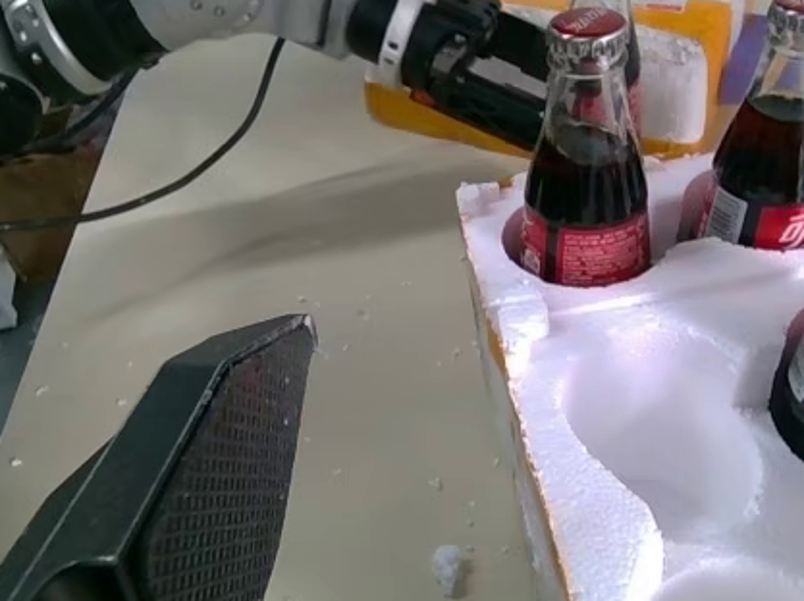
Length of the cola bottle near [583, 220] (longest side)? (in cm) Roughly is fine. Reply in plain English. Maybe 10 centimeters.
Tell me how wide the cola bottle near [583, 220] is. (in cm) Roughly is fine. Reply in plain English. I'd say 4 centimeters.
How far does the camera sit from the cola bottle near [583, 220]? (in cm) Roughly is fine. Reply in plain English. Roughly 29 centimeters.
